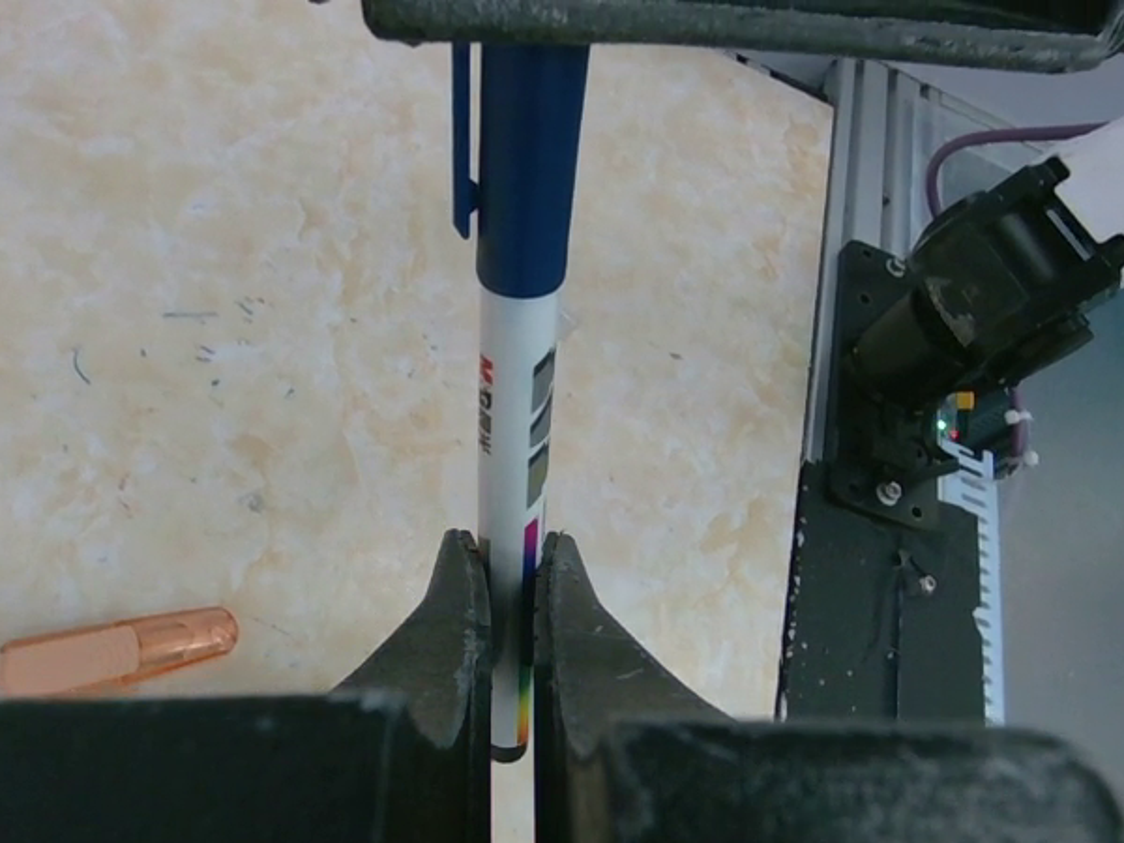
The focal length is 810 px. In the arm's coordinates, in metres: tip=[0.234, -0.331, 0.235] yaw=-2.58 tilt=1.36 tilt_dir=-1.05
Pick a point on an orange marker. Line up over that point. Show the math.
Orange marker: pixel (117, 654)
Going straight down, the gripper lands at: (405, 735)
Offset right in the picture: about -0.114 m
Offset up in the picture: about 0.022 m
Picture right, in the arm's axes = (cos(yaw), sin(yaw)) = (cos(-2.58), sin(-2.58)) = (-0.846, -0.533)
Picture up, in the arm's axes = (-sin(yaw), cos(yaw)) = (0.533, -0.846)
Move = offset right * picture right + offset up * picture up = -0.114 * (-0.846, -0.533) + 0.022 * (0.533, -0.846) = (0.108, 0.042) m
New position = tip + move = (0.234, -0.331) + (0.108, 0.042) = (0.342, -0.289) m
Distance to move = sqrt(0.108^2 + 0.042^2) = 0.116 m
Lined up already (within 0.02 m)? 0.116 >= 0.02, so no
